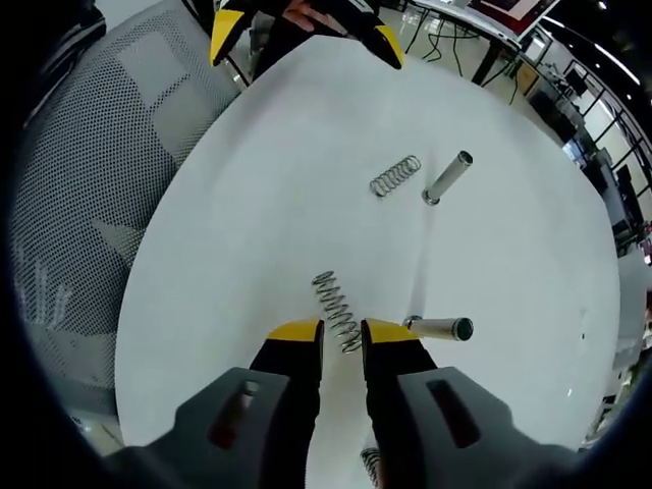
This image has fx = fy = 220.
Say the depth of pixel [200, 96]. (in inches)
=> The camera is 7.1 in from pixel [200, 96].
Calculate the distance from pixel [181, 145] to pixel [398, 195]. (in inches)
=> About 9.3 in, straight-line.
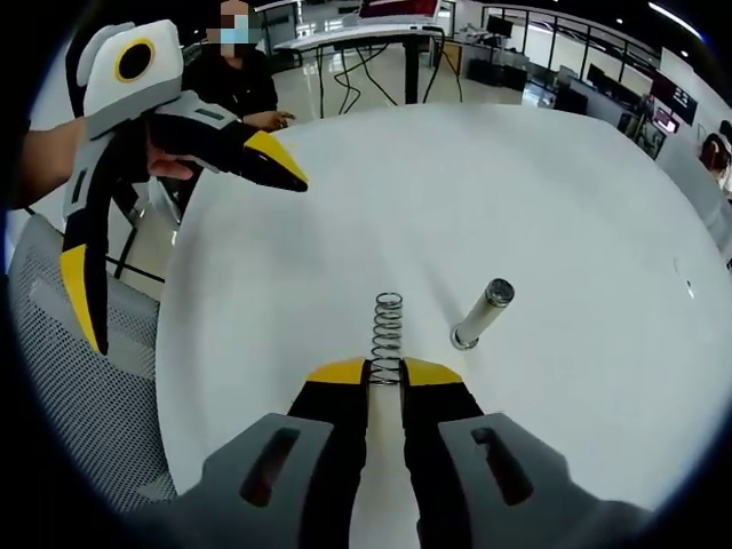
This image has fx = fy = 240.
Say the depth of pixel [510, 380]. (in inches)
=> The camera is 4.6 in from pixel [510, 380].
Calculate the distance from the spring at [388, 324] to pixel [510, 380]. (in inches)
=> About 3.3 in, straight-line.
